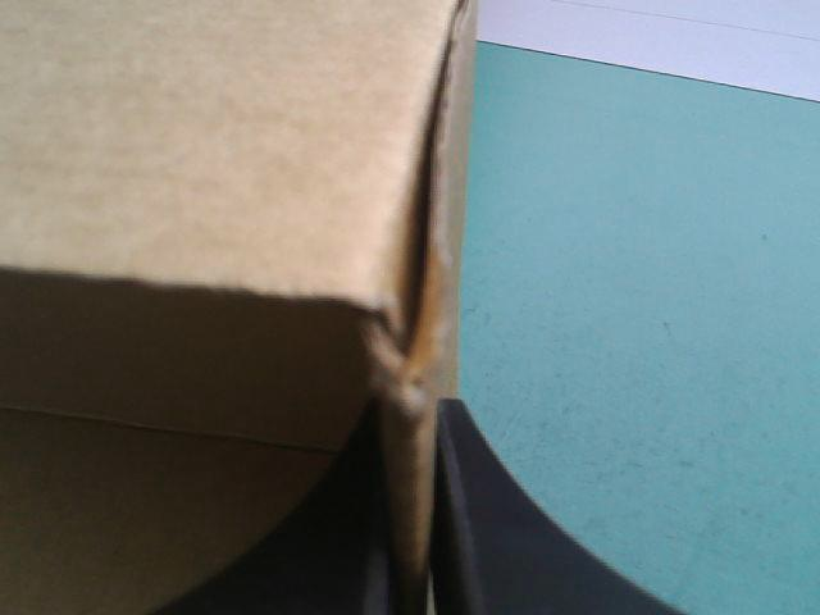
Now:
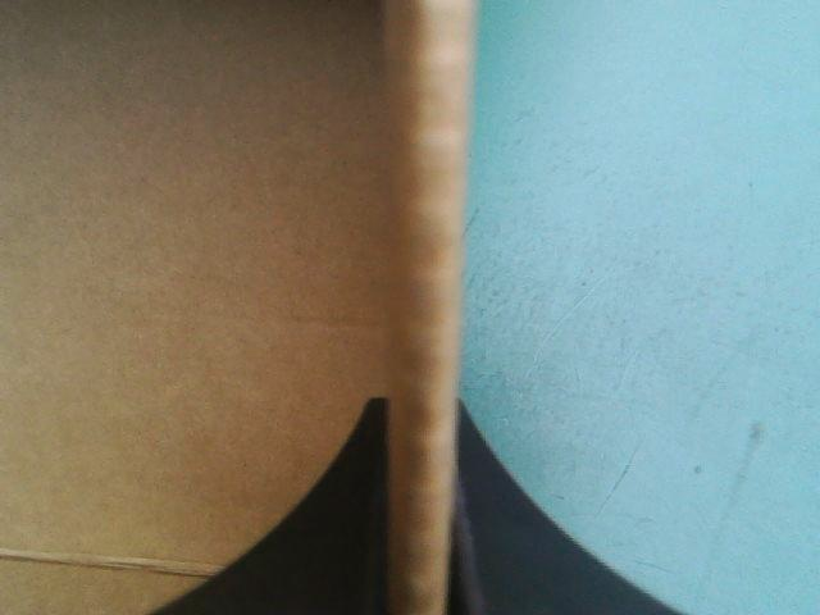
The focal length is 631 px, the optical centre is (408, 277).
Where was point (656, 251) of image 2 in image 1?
[561, 409]
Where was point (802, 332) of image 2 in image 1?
[772, 515]
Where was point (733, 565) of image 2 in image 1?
out of view
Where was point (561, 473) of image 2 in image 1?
out of view
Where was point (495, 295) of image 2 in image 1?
hidden
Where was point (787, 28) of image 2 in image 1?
[664, 167]
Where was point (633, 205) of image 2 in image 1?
[524, 350]
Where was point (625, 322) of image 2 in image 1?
hidden
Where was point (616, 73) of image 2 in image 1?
[488, 206]
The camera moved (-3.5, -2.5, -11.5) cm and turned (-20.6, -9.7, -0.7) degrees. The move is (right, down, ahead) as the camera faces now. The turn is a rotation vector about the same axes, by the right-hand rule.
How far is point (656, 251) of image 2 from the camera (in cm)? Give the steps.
Match in image 1: (561, 409)
Lens distortion: small
Without the rotation = (561, 409) rotated by (20.6, 9.7, 0.7) degrees = (679, 183)
Parallax in y = 183 - 251 = -68 px
Pixels from centre = 183 - 277 = -94 px
Depth = (focal length * move down - pixels from centre * move ahead) / parallax = (631 * (-2.5) - (-94) * (-11.5)) / (-68) = (-1577.5 - 1081) / (-68) = -2658.5 / (-68) = 39.1 cm
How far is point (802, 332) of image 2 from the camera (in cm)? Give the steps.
Match in image 1: (772, 515)
Lens distortion: small
Without the rotation = (772, 515) rotated by (20.6, 9.7, 0.7) degrees = (896, 295)
Parallax in x = 896 - 802 = 94 px
Pixels from centre = 896 - 408 = 488 px
Depth = (focal length * move right - pixels from centre * move ahead) / parallax = (631 * (-3.5) - 488 * (-11.5)) / 94 = (-2208.5 - (-5612)) / 94 = 3403.5 / 94 = 36.2 cm
